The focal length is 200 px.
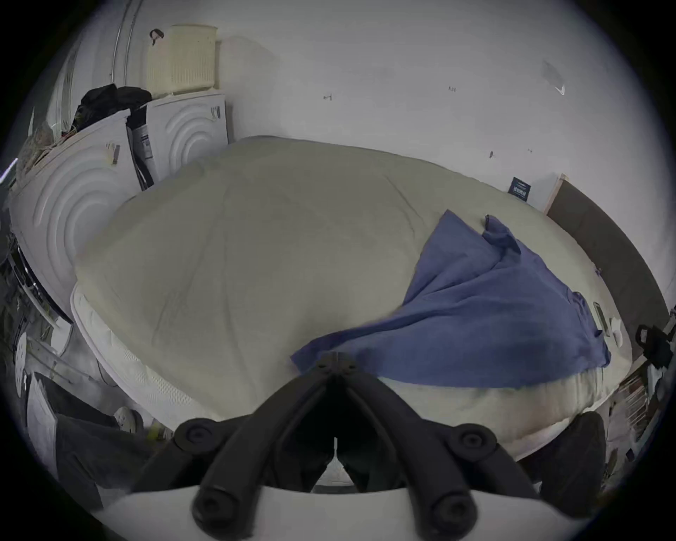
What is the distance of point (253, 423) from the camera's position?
0.166 feet

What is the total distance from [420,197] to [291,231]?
368 millimetres

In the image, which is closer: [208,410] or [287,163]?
[208,410]

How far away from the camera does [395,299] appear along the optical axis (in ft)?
0.800

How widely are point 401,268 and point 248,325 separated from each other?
217 mm

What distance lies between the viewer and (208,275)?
239mm

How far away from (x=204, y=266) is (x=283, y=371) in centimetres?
19.2

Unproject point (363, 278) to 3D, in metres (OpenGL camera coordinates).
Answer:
(0.033, -0.009, -0.263)

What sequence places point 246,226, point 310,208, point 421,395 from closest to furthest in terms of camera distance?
point 421,395 → point 246,226 → point 310,208

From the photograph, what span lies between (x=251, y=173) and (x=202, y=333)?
474mm

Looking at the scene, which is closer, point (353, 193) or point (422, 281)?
point (422, 281)

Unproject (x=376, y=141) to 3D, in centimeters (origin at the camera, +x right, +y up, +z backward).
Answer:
(21.0, 71.9, -94.3)

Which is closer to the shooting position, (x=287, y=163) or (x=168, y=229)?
(x=168, y=229)

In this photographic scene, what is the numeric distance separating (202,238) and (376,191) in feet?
1.313

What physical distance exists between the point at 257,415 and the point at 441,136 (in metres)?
1.263

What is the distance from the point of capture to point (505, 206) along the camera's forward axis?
646 mm

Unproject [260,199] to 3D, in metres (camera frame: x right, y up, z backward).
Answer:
(-0.167, 0.154, -0.387)

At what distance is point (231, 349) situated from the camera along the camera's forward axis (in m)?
0.178

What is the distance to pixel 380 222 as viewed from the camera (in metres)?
0.364

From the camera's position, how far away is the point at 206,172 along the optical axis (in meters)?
0.509

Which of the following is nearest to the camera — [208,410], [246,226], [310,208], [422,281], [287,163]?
[208,410]

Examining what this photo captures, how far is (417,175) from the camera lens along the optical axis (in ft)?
2.113

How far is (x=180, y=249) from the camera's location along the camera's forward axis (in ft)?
0.879
